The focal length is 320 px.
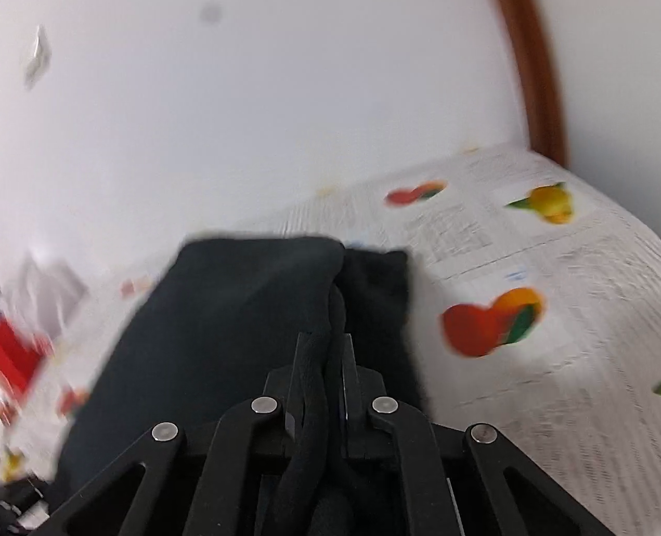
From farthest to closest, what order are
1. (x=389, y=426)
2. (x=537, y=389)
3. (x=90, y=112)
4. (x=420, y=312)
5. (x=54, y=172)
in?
(x=54, y=172)
(x=90, y=112)
(x=420, y=312)
(x=537, y=389)
(x=389, y=426)

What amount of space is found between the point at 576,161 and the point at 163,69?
673mm

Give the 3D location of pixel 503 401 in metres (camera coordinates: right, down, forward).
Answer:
(0.104, 0.080, 0.162)

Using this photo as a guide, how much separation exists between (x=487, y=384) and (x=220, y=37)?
1.727 ft

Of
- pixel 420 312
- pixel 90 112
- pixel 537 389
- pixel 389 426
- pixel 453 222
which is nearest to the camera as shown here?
pixel 389 426

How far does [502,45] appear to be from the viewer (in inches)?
14.53

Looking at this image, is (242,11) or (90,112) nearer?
(242,11)

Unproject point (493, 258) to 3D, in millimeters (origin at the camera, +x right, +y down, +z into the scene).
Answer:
(145, -7, 261)

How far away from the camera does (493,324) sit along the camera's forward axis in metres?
0.209

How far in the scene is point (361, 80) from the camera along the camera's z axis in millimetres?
416

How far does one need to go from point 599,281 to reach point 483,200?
0.175 meters

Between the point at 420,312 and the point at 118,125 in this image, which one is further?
the point at 118,125

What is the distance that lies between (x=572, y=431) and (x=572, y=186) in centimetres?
28.7

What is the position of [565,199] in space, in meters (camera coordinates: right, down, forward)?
(0.257, -0.073, 0.278)

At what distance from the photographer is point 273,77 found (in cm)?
41.0

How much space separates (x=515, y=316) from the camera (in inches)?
8.12

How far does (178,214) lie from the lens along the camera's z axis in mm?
528

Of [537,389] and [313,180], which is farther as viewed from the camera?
[313,180]

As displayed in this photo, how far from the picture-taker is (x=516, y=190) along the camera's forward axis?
1.074 ft

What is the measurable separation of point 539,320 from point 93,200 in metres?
0.709

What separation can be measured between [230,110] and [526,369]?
0.490 metres

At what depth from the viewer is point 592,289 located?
0.620 feet

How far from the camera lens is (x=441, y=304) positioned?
244mm
